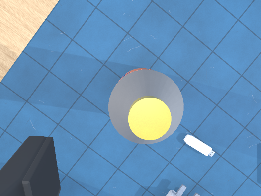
which nearer the spot at pixel (88, 193) or the bottle at (146, 109): The bottle at (146, 109)
distance from camera to the spot at pixel (57, 82): 13.7 inches
depth of the plug at (199, 145): 13.8 inches
true distance the bottle at (146, 109) to the plug at (199, 145): 7.5 inches
the spot at pixel (49, 34) depth (from camera): 13.4 inches
distance camera to the spot at pixel (172, 158): 14.1 inches
the spot at pixel (57, 82)–the spot at pixel (88, 193) distance: 6.1 inches
